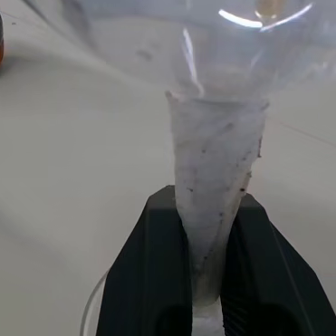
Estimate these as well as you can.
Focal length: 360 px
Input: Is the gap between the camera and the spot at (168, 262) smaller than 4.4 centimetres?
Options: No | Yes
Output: No
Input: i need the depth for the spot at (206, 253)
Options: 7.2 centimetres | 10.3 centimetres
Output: 7.2 centimetres
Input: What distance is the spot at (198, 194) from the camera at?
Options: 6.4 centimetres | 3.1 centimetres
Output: 6.4 centimetres
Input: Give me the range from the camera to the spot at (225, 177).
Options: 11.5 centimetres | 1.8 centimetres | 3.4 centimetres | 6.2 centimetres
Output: 6.2 centimetres
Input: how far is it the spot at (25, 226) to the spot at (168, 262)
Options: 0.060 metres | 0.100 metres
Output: 0.100 metres
